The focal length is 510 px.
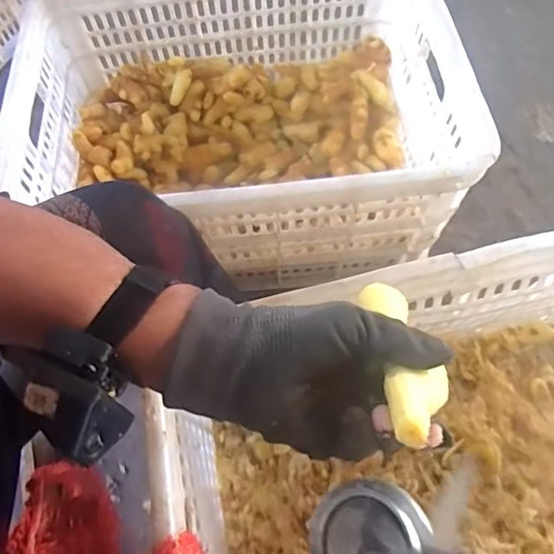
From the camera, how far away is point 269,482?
64.1 cm

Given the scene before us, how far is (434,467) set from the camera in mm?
588

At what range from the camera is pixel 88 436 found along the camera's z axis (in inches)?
9.13

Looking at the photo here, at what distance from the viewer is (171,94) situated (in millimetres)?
730

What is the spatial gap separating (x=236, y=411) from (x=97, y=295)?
0.305 feet

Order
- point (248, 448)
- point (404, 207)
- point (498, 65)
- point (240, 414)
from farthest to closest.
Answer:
point (498, 65) > point (248, 448) > point (404, 207) > point (240, 414)

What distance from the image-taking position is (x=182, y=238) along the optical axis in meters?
0.353

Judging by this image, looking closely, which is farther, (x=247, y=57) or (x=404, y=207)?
(x=247, y=57)

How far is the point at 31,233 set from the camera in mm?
274

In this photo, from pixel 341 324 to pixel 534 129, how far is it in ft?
2.432

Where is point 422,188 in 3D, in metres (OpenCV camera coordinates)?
(0.143, -0.090, 0.515)

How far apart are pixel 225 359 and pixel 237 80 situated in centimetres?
56.6

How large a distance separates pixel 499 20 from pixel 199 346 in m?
0.937

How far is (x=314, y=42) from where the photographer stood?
0.741 metres

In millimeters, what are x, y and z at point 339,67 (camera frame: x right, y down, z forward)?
(99, -331, 772)

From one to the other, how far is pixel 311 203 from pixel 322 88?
326 millimetres

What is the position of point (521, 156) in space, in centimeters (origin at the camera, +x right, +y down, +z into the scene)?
(38.4, -19.6, 82.8)

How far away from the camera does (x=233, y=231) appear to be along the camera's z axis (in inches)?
22.73

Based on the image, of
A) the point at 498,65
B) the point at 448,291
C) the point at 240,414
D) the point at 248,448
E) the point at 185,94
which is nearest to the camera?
the point at 240,414

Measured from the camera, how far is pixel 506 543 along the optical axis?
516mm

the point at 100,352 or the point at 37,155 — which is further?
the point at 37,155

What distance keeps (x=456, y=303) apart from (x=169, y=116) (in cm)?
48.8

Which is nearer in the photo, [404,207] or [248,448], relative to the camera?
[404,207]
